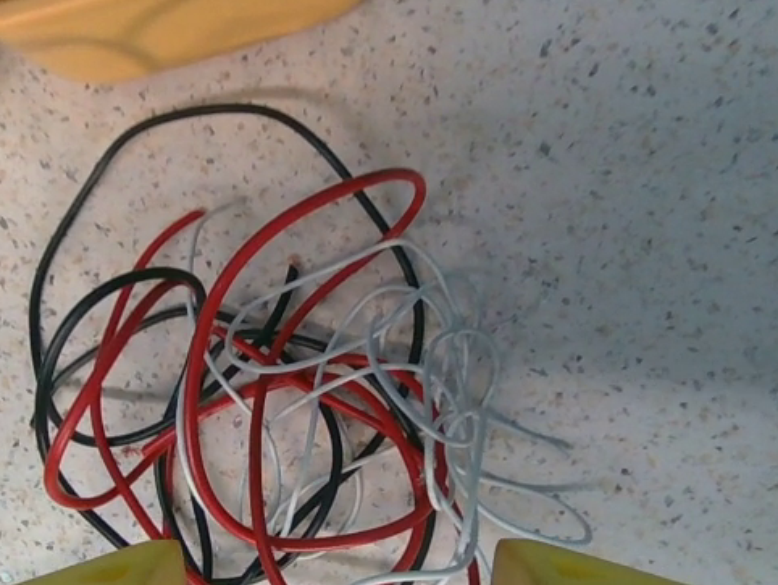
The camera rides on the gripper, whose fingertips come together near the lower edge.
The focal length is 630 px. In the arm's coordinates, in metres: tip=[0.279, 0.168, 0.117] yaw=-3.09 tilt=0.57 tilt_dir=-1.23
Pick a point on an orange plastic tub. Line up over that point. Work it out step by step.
Orange plastic tub: at (102, 13)
Where the gripper would land: (399, 479)
Offset right in the picture ≈ -0.069 m
Offset up in the picture ≈ 0.125 m
Picture right, in the arm's axes = (cos(yaw), sin(yaw)) = (cos(-3.09), sin(-3.09)) = (-0.999, -0.052)
Picture up, in the arm's axes = (-sin(yaw), cos(yaw)) = (0.052, -0.999)
Move = offset right · picture right + offset up · picture up = -0.069 · (-0.999, -0.052) + 0.125 · (0.052, -0.999) = (0.075, -0.121) m
Target = tip + move = (0.279, 0.168) + (0.075, -0.121) = (0.354, 0.047) m
Distance to move = √(0.075² + (-0.121)²) = 0.142 m
Lined up already (within 0.02 m)? 0.142 ≥ 0.02, so no
